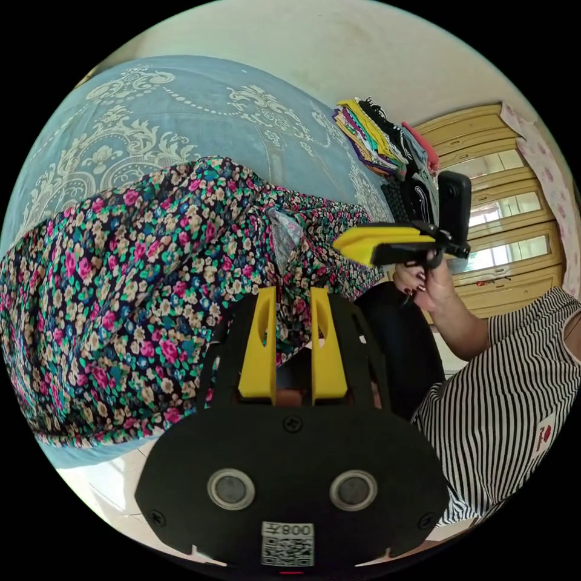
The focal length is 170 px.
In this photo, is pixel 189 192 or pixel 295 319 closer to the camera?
pixel 189 192

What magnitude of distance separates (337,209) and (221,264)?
11.20 inches

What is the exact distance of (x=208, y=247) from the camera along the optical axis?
20.0 centimetres

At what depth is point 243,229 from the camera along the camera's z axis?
233 millimetres

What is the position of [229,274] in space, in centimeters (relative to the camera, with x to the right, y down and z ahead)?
(-8.2, -2.9, 21.4)

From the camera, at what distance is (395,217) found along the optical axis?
0.840 m

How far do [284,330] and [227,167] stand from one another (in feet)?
0.757

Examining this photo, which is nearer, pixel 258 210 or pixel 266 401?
pixel 266 401

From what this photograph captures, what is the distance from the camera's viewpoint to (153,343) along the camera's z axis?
14.2 centimetres

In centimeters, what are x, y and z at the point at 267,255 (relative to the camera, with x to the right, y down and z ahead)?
(-3.7, -6.2, 25.0)

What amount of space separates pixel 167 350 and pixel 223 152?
1.120 ft

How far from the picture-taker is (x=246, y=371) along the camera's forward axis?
6.9 cm

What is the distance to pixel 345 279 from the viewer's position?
1.136ft

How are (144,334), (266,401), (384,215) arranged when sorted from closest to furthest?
(266,401), (144,334), (384,215)

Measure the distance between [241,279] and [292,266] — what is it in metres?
0.081

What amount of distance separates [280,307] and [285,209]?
0.559 feet

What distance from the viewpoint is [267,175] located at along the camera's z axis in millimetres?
295

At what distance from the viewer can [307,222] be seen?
0.294 m

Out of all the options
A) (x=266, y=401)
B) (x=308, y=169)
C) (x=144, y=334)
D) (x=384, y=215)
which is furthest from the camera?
(x=384, y=215)

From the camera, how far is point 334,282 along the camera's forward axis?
30.8cm

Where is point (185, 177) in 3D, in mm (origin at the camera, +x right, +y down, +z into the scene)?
(-138, -153, 162)

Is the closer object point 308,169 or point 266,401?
point 266,401

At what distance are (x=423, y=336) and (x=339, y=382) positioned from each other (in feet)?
1.550
